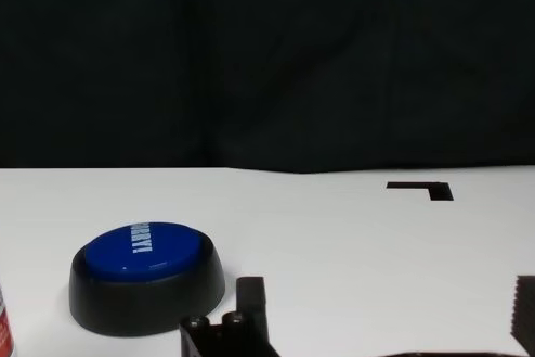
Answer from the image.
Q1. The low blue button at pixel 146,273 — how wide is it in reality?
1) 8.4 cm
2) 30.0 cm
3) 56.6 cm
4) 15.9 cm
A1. 1)

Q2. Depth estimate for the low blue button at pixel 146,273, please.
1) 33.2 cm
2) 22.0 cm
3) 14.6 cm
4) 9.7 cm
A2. 1)

